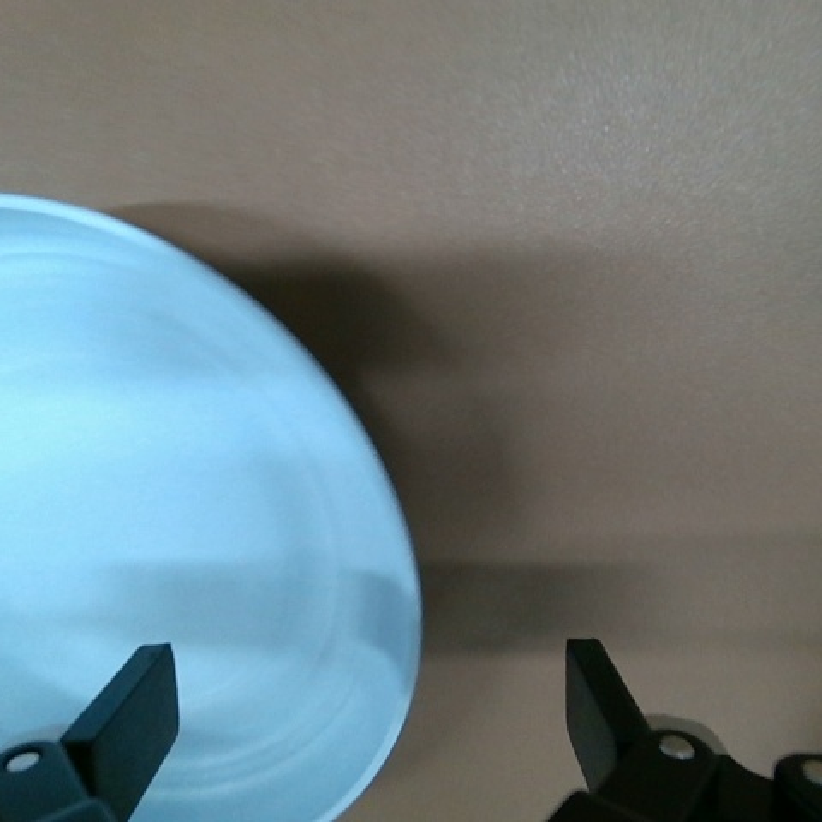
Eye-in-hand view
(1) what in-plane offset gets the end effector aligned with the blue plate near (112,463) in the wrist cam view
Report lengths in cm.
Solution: left 7.5 and up 4.3
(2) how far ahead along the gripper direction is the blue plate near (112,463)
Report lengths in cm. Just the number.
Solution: 2.9
